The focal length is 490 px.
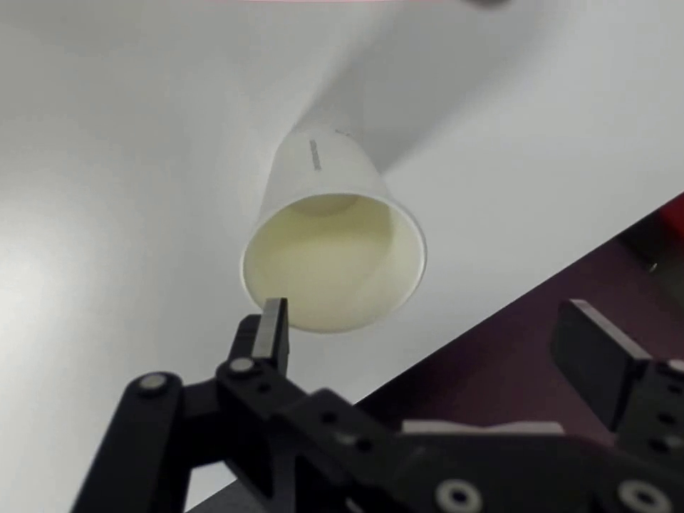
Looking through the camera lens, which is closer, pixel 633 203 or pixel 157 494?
pixel 157 494

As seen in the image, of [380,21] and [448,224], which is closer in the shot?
[380,21]

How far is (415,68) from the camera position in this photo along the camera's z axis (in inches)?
9.75

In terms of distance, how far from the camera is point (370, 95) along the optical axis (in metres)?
0.253

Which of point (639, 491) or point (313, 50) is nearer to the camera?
point (639, 491)

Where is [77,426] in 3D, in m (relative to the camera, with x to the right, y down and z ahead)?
(-0.219, 0.141, 0.395)

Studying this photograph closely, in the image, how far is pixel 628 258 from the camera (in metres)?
0.458

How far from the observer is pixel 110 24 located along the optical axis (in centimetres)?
22.0

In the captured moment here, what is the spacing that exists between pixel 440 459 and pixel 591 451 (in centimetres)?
2.7

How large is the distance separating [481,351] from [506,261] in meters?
0.240

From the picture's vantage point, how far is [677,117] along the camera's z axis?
0.916 ft

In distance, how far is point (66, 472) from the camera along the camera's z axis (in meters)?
0.434

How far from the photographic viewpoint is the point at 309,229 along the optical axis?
277 millimetres

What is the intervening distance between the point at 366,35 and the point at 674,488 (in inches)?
8.58

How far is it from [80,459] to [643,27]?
512mm

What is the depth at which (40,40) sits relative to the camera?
0.724 ft

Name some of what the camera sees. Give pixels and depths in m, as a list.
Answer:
- small white cup (335, 257): 0.260 m

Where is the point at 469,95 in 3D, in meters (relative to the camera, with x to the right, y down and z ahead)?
(0.067, -0.085, 0.259)
